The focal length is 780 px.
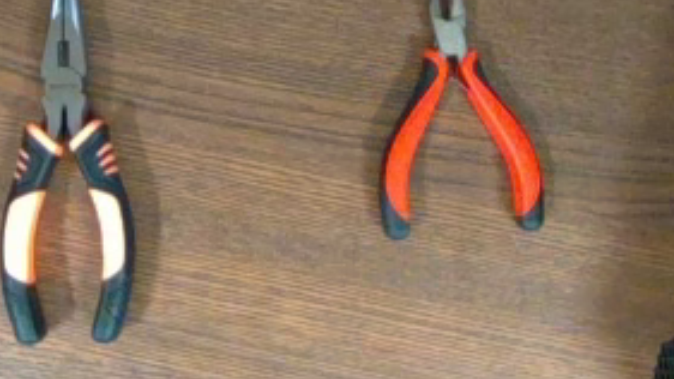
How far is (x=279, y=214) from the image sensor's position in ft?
1.117

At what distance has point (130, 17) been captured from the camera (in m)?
0.334

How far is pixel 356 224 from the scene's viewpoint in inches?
13.53

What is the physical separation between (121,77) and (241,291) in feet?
0.349

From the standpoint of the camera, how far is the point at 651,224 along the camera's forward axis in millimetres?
357

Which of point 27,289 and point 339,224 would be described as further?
point 339,224

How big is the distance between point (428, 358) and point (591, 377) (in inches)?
2.83

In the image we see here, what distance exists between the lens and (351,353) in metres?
0.344

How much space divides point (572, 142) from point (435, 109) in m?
0.063

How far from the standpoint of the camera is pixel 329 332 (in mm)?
343

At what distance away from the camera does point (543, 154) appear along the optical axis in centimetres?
35.2

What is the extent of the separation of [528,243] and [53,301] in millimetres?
207

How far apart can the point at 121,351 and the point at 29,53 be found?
5.29 inches

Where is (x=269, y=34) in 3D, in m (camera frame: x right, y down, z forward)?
(-0.030, -0.069, 0.340)

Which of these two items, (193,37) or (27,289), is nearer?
(27,289)

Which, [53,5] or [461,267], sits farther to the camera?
[461,267]

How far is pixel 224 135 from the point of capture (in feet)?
1.108

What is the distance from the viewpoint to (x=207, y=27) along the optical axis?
1.106 feet

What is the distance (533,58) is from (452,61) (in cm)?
3.9

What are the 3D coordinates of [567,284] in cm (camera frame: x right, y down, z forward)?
(10.0, 4.0, 35.4)

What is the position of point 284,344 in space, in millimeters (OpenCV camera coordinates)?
(-23, 65, 341)
